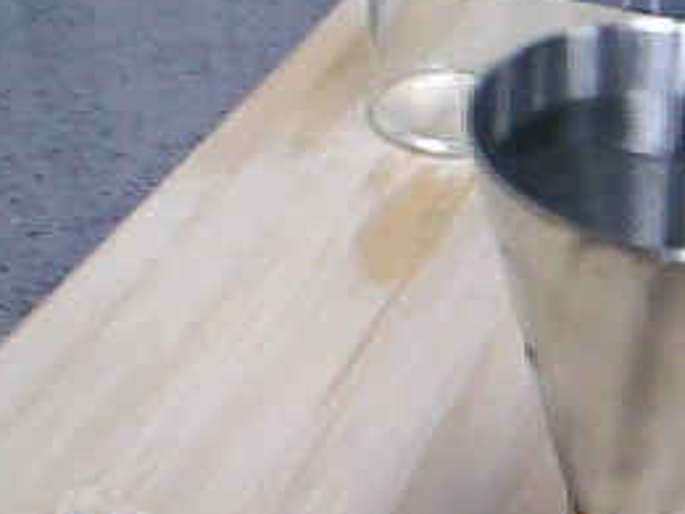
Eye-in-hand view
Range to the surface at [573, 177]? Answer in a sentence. It's 6.1 inches away.
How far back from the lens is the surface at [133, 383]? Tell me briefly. 11.0 inches, roughly.
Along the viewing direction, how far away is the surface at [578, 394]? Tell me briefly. Approximately 5.9 inches.
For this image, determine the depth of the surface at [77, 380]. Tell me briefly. 11.0 inches, roughly.
